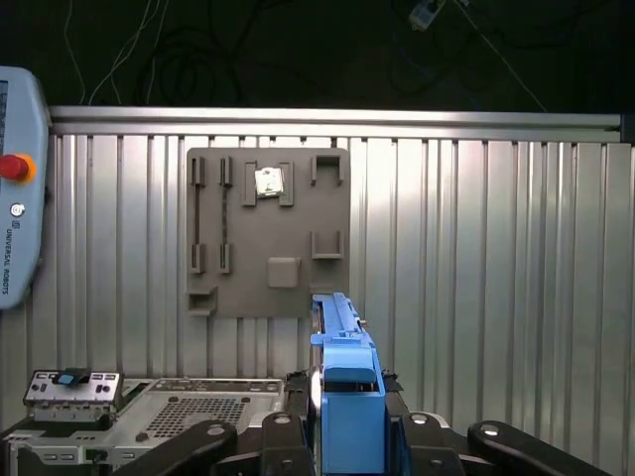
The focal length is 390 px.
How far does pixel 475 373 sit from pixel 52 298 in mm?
566

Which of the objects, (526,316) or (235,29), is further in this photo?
(235,29)

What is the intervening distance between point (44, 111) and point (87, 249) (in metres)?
0.18

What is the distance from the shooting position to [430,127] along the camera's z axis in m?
0.51

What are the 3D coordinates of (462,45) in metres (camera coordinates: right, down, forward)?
(0.489, -0.665, 1.308)

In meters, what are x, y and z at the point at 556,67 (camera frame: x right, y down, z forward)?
(0.812, -0.594, 1.319)

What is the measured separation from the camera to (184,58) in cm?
131.1

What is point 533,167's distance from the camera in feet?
1.68

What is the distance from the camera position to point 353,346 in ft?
0.47

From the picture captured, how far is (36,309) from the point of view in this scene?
51.0 cm

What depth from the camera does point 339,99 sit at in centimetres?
131.2

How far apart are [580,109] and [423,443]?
5.223 feet

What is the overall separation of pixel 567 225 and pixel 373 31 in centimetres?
105.2

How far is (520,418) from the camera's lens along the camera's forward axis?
0.52 m

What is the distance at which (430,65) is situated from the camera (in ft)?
4.30

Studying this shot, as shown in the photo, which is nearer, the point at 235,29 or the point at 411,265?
the point at 411,265

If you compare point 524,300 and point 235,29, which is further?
point 235,29

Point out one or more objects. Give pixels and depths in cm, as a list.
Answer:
- teach pendant (16, 189): 47.1 cm
- blue carrier strip (348, 376): 13.1 cm
